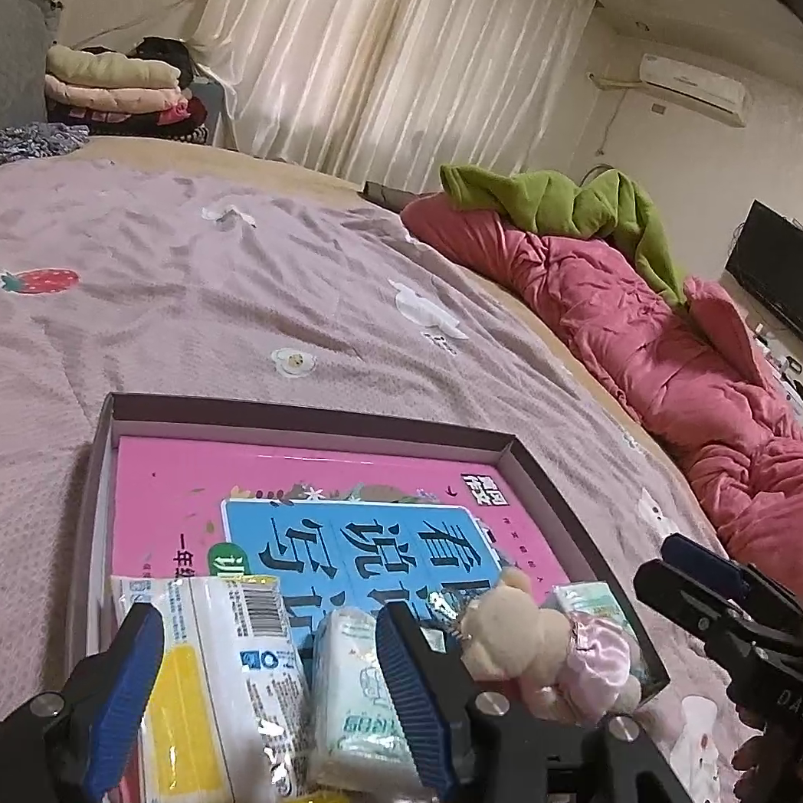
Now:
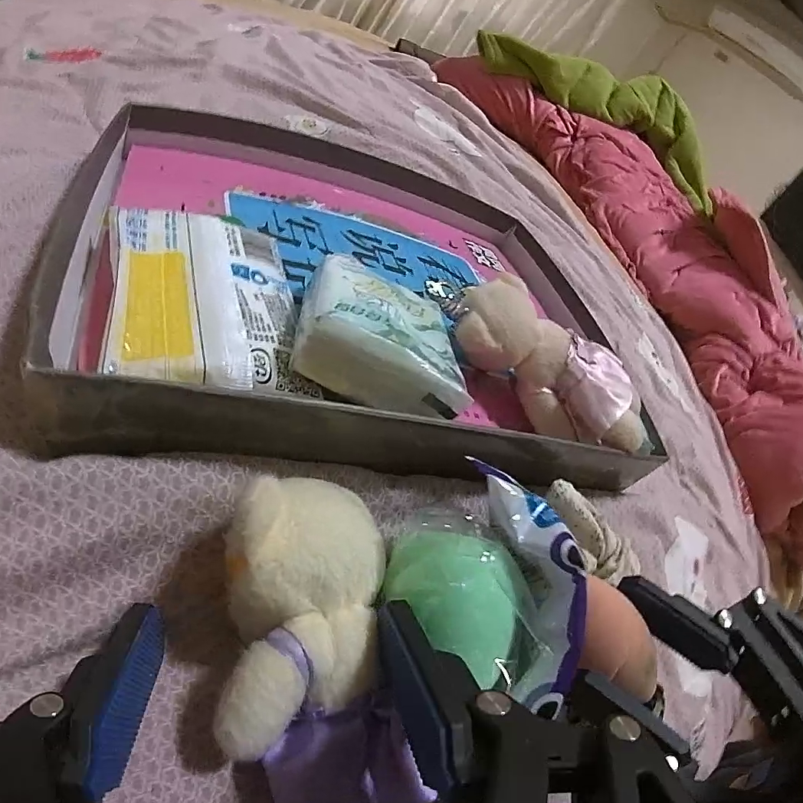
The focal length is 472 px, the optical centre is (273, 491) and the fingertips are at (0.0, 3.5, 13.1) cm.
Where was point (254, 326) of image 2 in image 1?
[270, 735]
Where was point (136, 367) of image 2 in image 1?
out of view
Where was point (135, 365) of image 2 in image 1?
[173, 801]
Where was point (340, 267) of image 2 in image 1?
[346, 635]
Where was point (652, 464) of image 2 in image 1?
[653, 695]
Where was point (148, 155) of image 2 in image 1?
[137, 452]
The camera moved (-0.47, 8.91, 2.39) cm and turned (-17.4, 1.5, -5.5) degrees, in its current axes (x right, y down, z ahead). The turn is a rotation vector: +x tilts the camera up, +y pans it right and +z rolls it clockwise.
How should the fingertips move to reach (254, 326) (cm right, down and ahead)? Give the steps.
Match in image 1: (270, 735)
Lens distortion: too large to triangulate
Depth ≈ 14.3 cm
Right of the camera ≈ -0.6 cm
Down from the camera ≈ -5.2 cm
Offset = (right, down, depth) - fingertips = (-0.6, -5.2, 14.3) - (0.0, 3.5, 13.1) = (-0.6, -8.7, 1.2) cm
Between the fingers? no
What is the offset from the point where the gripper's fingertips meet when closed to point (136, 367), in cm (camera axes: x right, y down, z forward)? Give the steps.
Match in image 1: out of view, so can't triangulate
Depth ≈ 12.3 cm
Right of the camera ≈ -3.8 cm
Down from the camera ≈ -3.4 cm
Offset = (right, down, depth) - fingertips = (-3.8, -3.4, 12.3) - (0.0, 3.5, 13.1) = (-3.8, -6.9, -0.8) cm
Between the fingers? no
